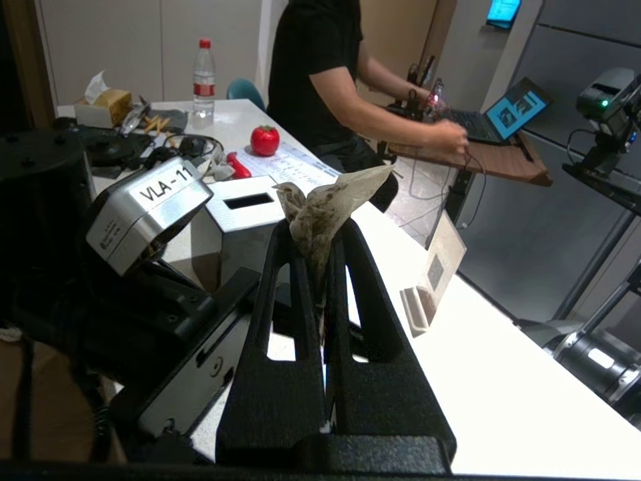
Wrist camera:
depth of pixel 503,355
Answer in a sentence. Pixel 503,355 has a depth from the camera of 652 mm.
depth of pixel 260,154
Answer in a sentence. Pixel 260,154 has a depth from the camera of 1113 mm.
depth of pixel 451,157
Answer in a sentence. Pixel 451,157 has a depth from the camera of 1364 mm.
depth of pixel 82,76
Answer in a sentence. Pixel 82,76 has a depth from the camera of 2147 mm.
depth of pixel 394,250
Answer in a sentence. Pixel 394,250 has a depth from the camera of 852 mm.
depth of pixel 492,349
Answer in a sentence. Pixel 492,349 has a depth from the camera of 660 mm.
